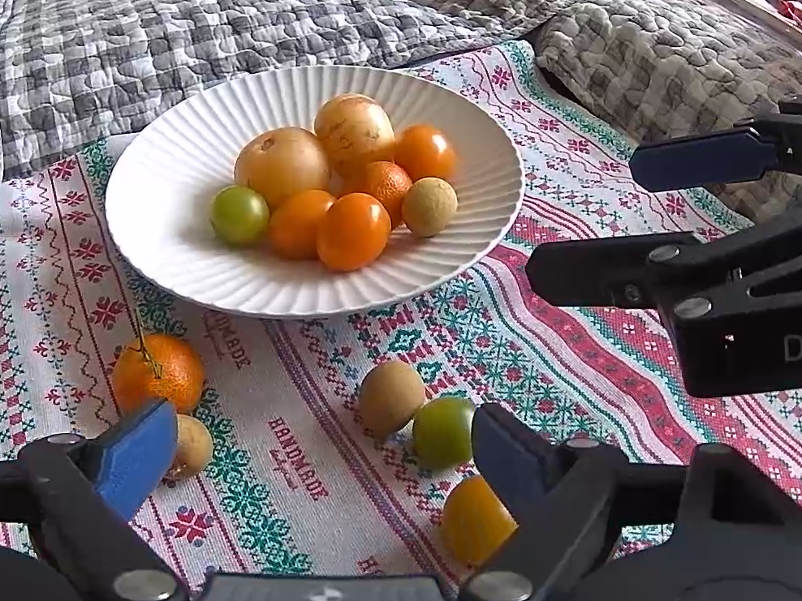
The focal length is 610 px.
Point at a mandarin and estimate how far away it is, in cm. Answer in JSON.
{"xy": [161, 371], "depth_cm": 22.6}
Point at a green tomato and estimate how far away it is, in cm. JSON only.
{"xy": [445, 432], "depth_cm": 21.5}
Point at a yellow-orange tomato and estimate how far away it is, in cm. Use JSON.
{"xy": [475, 520], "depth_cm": 18.5}
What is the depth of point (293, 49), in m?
0.415
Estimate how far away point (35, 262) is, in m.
0.298
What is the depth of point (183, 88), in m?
0.396
